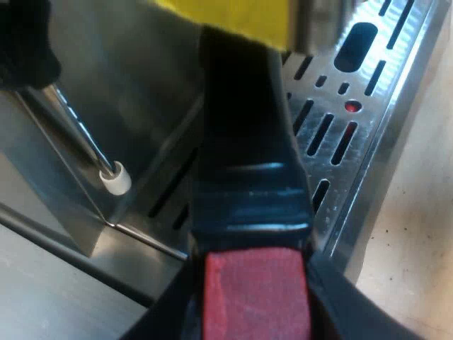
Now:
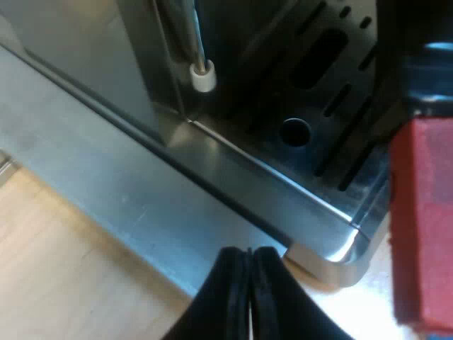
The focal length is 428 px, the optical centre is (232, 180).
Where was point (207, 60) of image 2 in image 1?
[115, 162]
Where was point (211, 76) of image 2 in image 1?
[123, 178]
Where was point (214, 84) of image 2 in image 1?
[128, 185]
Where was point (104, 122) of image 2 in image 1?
[22, 241]
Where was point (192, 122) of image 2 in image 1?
[115, 226]
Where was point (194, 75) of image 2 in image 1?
[103, 180]
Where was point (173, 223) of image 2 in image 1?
out of view
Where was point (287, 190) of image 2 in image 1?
hidden
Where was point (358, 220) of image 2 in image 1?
hidden
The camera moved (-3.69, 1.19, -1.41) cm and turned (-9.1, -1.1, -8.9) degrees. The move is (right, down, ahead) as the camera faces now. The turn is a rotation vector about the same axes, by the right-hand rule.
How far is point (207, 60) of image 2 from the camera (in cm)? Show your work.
In image 1: (115, 162)
Lens distortion: small
With the camera's turn undone = (115, 162) rotated by (9.1, 1.1, 8.9) degrees = (131, 76)
Shift in x = 131 − 207 = -76 px
Pixels from centre = 131 − 232 = -101 px
Depth = (focal length × move right − pixels from centre × move ahead) ÷ shift = (428 × (-3.69) − (-101) × (-1.41)) ÷ (-76) = (-1579.32 − 142.41) ÷ (-76) = -1721.73 ÷ (-76) = 22.7 cm
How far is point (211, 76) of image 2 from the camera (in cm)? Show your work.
In image 1: (123, 178)
Lens distortion: small
With the camera's turn undone = (123, 178) rotated by (9.1, 1.1, 8.9) degrees = (137, 93)
Shift in x = 137 − 211 = -74 px
Pixels from centre = 137 − 232 = -95 px
Depth = (focal length × move right − pixels from centre × move ahead) ÷ shift = (428 × (-3.69) − (-95) × (-1.41)) ÷ (-74) = (-1579.32 − 133.95) ÷ (-74) = -1713.27 ÷ (-74) = 23.2 cm
